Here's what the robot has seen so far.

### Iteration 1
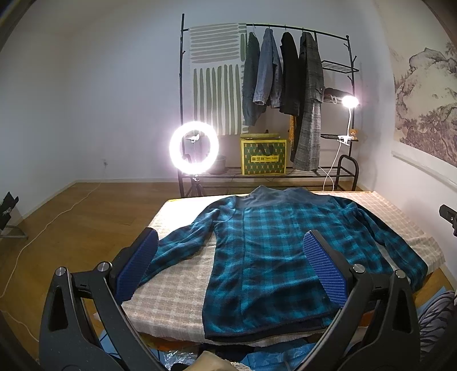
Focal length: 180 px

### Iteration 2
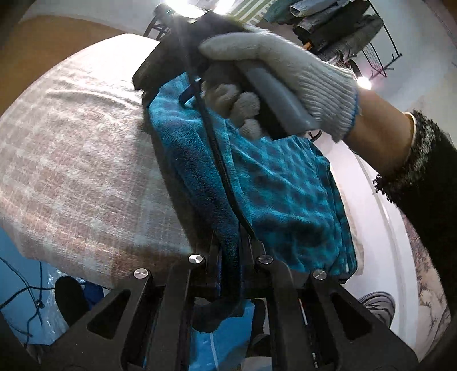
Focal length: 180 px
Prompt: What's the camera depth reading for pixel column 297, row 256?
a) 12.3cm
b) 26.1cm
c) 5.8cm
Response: b

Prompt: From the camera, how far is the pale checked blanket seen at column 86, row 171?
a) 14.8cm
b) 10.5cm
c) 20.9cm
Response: a

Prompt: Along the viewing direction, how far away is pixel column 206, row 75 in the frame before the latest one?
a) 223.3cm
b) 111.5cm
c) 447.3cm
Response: b

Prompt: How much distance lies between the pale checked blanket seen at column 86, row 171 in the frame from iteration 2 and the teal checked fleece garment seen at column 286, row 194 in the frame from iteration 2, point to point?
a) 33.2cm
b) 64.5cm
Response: a

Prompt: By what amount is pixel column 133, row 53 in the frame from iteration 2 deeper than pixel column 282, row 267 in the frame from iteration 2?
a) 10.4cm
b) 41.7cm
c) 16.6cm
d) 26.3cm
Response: d

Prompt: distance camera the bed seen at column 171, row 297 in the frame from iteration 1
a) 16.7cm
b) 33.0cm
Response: b

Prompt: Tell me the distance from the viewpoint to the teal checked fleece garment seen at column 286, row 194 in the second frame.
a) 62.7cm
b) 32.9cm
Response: b

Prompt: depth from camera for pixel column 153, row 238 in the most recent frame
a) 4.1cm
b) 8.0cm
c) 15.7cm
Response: c

